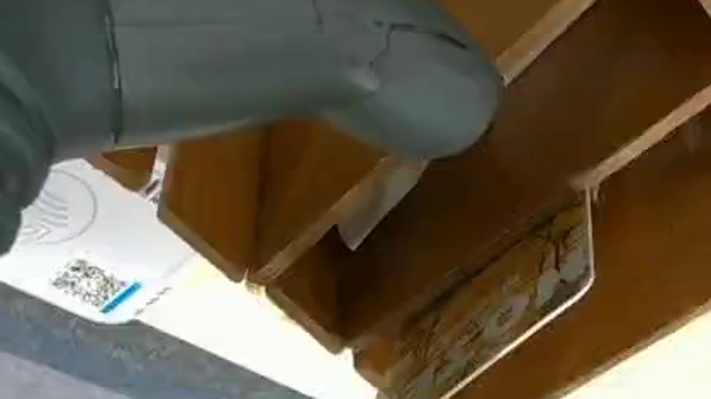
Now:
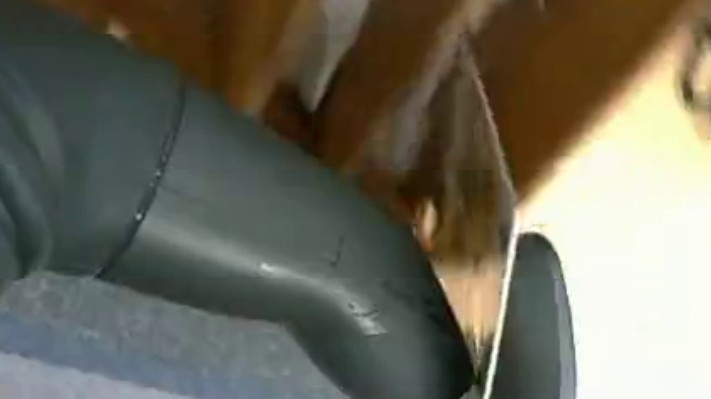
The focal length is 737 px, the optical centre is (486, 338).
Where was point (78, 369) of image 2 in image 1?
[102, 385]
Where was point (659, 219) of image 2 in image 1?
[693, 350]
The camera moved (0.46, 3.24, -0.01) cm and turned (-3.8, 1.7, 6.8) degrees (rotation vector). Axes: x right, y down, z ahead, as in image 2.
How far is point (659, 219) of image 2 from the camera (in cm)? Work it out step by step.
In image 1: (693, 350)
Lens distortion: small
Corrected for the turn = (693, 350) rotated by (3.8, -1.7, -6.8) degrees = (667, 278)
Shift in y = 278 - 219 = 59 px
Pixels from centre = 278 - 338 = -60 px
Depth = (focal length · move down - pixels from centre · move ahead) / shift = (737 · 3.24 - (-60) · (-0.01)) / 59 = (2387.88 - 0.6) / 59 = 2387.28 / 59 = 40.5 cm
